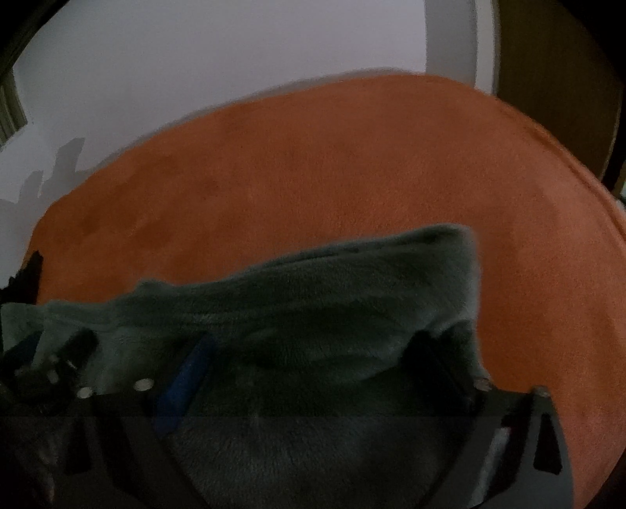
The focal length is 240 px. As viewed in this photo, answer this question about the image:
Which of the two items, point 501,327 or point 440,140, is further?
point 440,140

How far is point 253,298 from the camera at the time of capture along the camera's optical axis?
12.1 cm

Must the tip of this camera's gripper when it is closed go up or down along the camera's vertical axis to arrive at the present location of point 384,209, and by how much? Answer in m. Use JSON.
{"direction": "up", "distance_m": 0.081}

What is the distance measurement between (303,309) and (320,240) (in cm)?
7.9

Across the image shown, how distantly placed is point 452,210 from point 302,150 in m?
0.179

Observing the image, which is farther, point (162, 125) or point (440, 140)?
point (162, 125)

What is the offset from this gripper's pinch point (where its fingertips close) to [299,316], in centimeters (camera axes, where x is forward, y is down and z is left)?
(-1.6, -1.1, 0.7)

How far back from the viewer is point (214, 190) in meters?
0.245

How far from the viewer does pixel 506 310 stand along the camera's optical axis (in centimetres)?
12.3

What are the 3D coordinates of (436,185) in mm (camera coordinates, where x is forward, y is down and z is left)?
(200, -73, -118)

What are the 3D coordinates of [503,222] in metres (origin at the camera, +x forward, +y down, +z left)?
(0.164, -0.036, -0.172)

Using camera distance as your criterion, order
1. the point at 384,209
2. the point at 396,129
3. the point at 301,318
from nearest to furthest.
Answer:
the point at 301,318, the point at 384,209, the point at 396,129

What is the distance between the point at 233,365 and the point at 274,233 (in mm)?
114

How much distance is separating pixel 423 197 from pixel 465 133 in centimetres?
18.9

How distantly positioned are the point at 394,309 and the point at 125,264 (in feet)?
0.872

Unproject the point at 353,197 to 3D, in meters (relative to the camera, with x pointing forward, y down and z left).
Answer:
(0.204, -0.057, -0.037)

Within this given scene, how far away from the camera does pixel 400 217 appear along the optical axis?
18.3 cm

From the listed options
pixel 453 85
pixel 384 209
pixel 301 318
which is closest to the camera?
pixel 301 318

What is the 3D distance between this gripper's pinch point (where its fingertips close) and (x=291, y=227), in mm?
94

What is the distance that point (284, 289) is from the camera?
12.0cm

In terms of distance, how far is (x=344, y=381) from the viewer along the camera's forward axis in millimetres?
98

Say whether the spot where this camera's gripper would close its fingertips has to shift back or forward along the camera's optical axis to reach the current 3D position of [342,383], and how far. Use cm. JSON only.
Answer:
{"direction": "back", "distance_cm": 3.2}

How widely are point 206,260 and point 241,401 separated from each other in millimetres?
131

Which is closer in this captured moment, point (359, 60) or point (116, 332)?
point (116, 332)

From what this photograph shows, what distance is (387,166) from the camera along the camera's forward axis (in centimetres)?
22.5

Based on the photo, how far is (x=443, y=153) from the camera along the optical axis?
0.231 metres

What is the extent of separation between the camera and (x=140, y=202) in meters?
0.272
